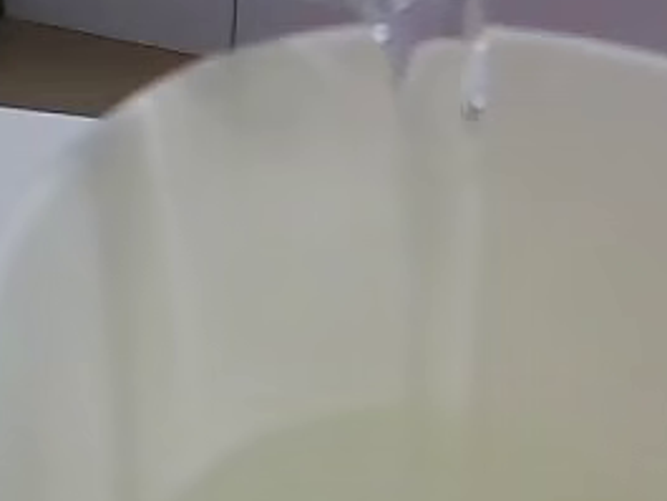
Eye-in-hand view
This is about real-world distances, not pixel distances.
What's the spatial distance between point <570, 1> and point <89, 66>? About 0.80m.
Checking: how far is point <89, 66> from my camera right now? About 2.06m.
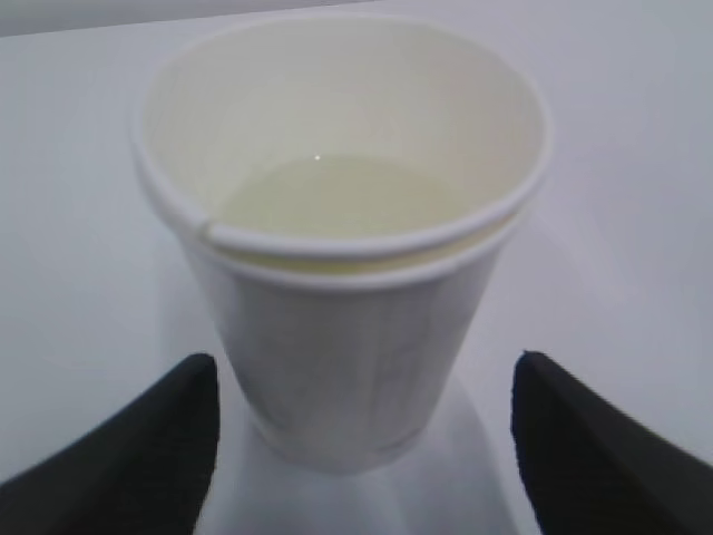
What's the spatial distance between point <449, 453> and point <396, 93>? About 0.09m.
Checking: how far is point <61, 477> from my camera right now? About 0.07m.
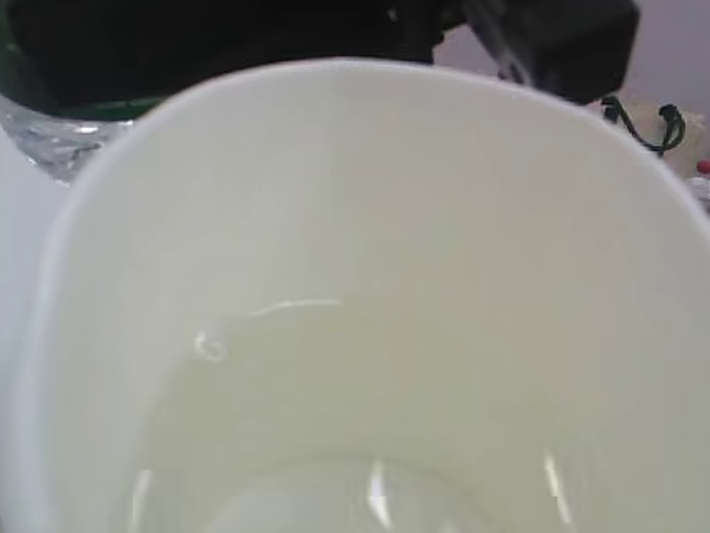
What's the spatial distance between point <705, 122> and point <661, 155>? About 0.16m.
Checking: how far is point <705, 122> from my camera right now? About 2.14m.
